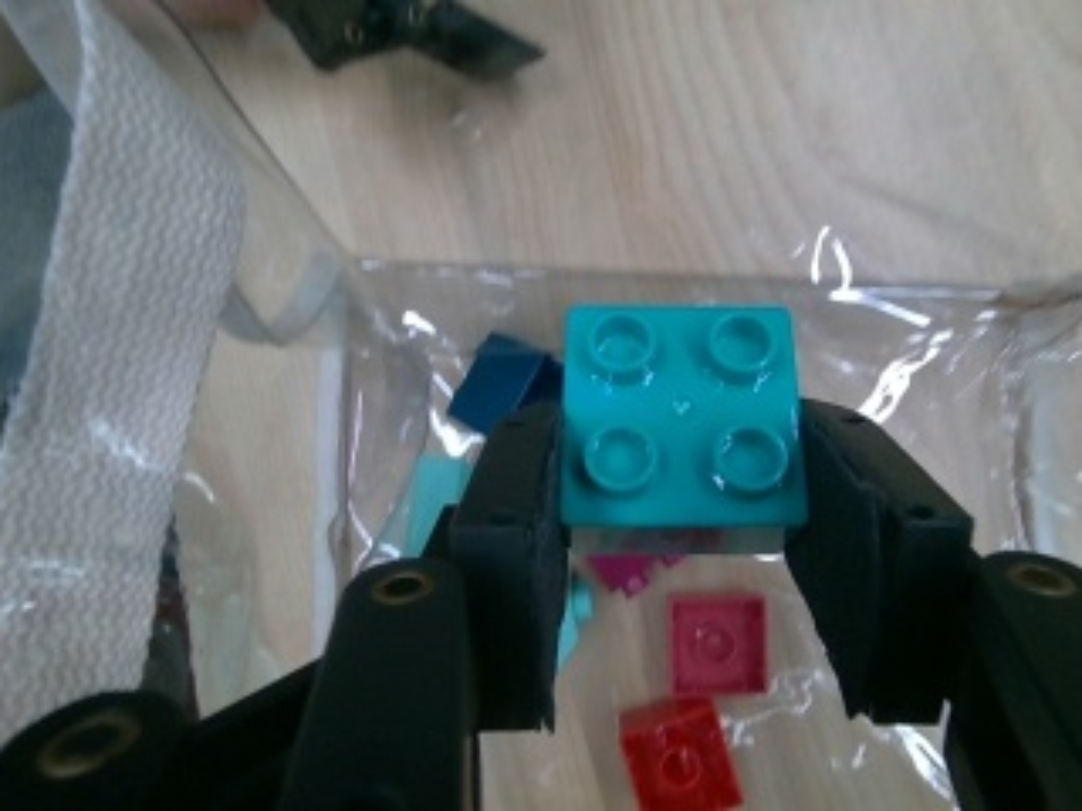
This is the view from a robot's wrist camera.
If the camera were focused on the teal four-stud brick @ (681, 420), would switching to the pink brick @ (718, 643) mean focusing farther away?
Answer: Yes.
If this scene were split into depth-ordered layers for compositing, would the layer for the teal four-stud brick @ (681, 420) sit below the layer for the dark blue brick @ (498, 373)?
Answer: No.
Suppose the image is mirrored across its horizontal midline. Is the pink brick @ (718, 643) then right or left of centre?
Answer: Right.
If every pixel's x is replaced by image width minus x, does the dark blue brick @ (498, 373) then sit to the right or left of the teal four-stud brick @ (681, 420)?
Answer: Right.
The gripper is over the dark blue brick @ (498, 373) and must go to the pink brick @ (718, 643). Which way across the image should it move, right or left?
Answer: Right.
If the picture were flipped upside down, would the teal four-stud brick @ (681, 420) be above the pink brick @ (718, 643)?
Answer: No.
